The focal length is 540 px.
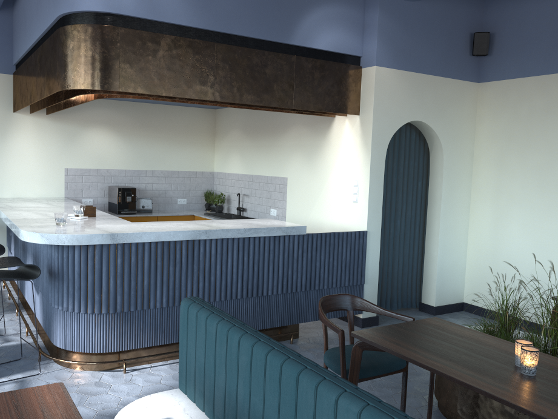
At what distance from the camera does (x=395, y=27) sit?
549 cm

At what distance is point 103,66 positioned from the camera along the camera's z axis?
4179 mm

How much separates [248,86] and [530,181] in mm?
3172

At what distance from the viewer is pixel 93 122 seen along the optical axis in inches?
293

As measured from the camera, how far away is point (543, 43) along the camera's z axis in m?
5.60

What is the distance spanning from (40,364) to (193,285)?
53.6 inches

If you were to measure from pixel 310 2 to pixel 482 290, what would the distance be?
3729mm

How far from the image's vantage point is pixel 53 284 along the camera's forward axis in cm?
425

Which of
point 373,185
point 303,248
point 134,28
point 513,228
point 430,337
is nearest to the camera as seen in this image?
point 430,337

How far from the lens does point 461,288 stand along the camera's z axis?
6.45 m

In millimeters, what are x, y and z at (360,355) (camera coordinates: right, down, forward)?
(455, 813, 3005)

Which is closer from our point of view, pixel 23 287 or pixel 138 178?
pixel 23 287

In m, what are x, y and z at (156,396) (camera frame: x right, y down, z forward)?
(-0.64, 0.97, 2.78)

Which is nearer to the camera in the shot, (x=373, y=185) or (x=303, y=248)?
(x=303, y=248)

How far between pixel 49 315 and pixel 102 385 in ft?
2.95

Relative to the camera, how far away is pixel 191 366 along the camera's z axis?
2729mm

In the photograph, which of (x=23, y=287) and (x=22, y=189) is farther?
(x=22, y=189)

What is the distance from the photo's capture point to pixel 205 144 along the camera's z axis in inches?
330

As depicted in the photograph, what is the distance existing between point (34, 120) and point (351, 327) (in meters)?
5.35

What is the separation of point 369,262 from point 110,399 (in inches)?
115

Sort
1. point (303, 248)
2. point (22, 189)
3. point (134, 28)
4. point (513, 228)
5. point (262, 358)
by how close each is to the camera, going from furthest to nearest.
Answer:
point (22, 189) → point (513, 228) → point (303, 248) → point (134, 28) → point (262, 358)

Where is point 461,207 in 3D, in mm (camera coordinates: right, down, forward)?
(2131, -21, 6310)

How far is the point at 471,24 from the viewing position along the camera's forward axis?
610 centimetres
